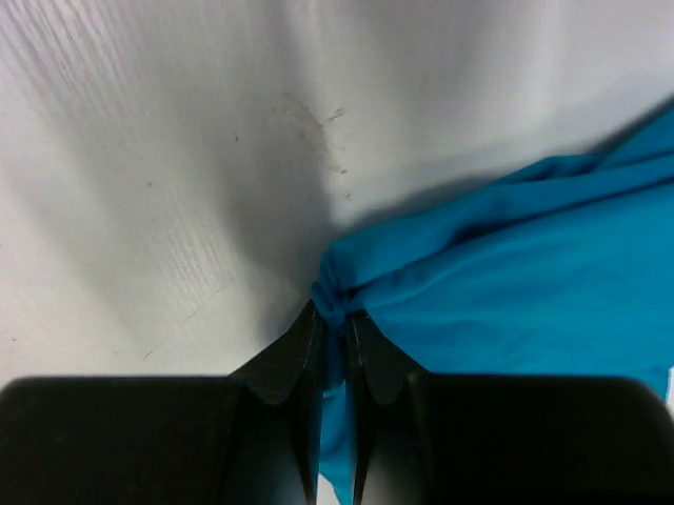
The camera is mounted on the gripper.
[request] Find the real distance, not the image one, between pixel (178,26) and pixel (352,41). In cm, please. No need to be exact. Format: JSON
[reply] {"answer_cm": 4}
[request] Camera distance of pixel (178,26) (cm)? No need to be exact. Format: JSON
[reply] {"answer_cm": 9}
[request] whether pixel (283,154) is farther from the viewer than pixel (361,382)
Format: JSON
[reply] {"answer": true}
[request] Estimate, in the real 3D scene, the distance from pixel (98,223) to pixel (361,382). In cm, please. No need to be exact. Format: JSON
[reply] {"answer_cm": 8}
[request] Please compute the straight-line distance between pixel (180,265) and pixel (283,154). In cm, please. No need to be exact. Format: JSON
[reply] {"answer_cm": 5}
